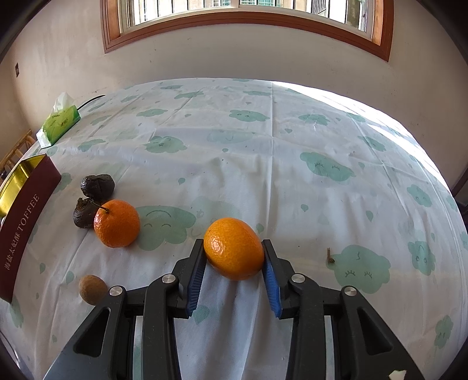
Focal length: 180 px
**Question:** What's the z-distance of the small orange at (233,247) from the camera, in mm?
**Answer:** It's 96 mm away.

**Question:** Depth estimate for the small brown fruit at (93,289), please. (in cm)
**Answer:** Around 8 cm.

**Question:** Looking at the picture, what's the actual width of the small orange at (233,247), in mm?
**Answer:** That'd be about 40 mm.

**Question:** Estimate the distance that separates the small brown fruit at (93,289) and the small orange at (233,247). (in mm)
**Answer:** Estimated: 104 mm.

